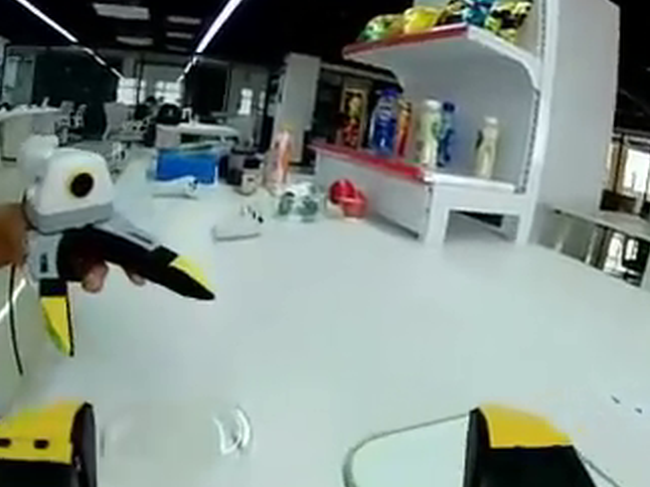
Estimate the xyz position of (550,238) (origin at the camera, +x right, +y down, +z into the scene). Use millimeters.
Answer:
(1608, -8, 2725)

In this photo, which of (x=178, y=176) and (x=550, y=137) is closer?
(x=178, y=176)

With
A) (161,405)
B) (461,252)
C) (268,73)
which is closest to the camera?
(161,405)

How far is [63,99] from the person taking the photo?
539.7 centimetres

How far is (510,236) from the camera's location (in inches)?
46.17

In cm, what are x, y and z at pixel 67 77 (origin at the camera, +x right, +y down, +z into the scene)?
(-396.8, -253.4, 532.6)

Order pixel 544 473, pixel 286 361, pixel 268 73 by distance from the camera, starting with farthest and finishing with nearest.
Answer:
1. pixel 268 73
2. pixel 286 361
3. pixel 544 473

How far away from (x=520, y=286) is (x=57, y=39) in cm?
704.5

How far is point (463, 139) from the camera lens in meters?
1.258

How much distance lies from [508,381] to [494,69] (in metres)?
0.976

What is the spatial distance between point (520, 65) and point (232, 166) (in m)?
0.927

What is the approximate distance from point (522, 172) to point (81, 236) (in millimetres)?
1101

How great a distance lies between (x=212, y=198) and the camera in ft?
3.677

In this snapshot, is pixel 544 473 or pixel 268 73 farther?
pixel 268 73

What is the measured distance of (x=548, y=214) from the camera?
2673mm

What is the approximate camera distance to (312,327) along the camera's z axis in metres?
0.504

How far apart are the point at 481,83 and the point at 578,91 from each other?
205.0 centimetres

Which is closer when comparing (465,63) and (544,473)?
(544,473)

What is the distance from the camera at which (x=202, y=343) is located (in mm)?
422

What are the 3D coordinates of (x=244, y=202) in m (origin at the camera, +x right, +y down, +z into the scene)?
(-0.218, -0.112, 1.137)

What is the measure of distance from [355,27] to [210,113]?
8.554 feet

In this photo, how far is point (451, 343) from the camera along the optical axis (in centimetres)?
50.9

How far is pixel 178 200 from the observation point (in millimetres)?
1036
